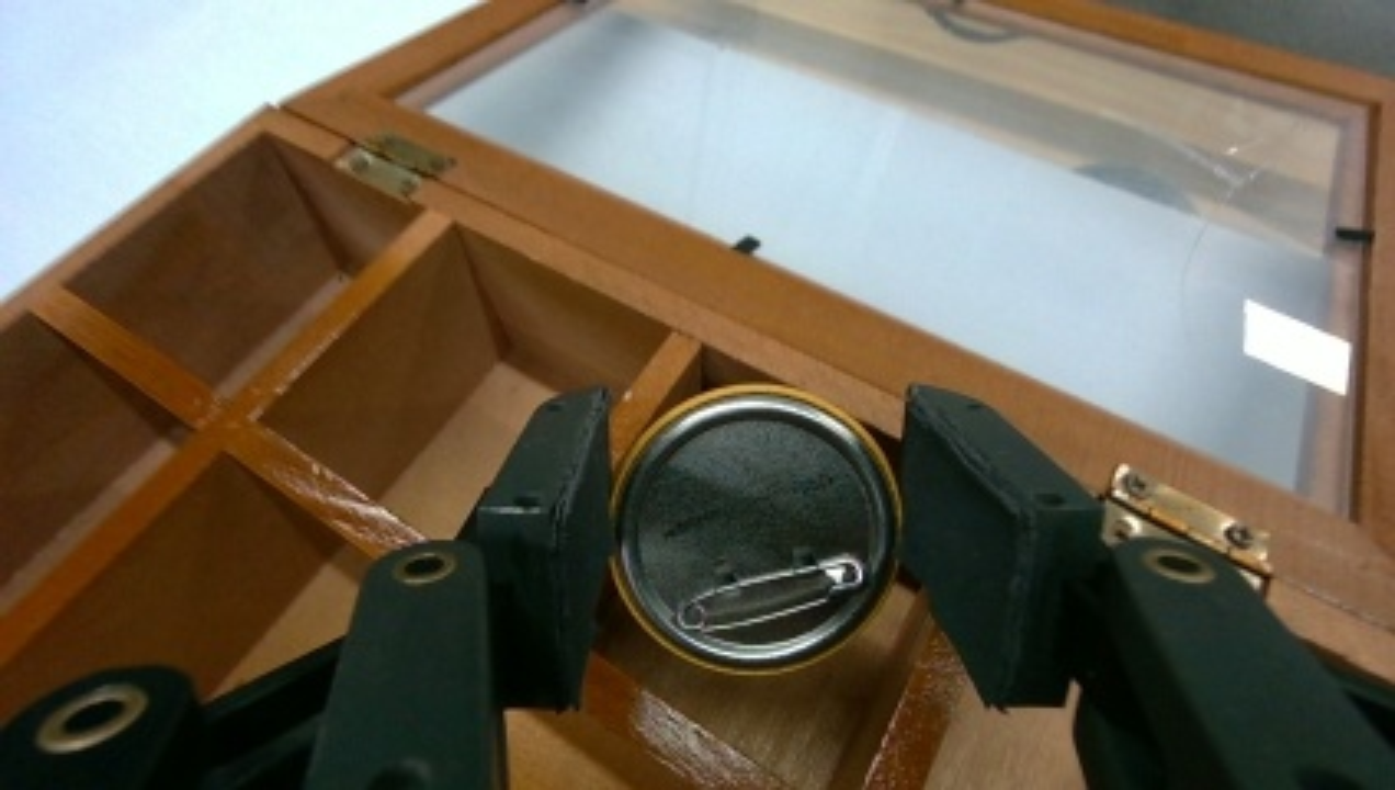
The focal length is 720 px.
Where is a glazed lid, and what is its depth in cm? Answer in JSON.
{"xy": [758, 505], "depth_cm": 9.3}
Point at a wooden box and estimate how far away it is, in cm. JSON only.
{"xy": [287, 353], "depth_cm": 13.8}
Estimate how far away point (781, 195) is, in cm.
21.8
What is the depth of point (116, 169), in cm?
24.6
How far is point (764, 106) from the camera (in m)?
0.240
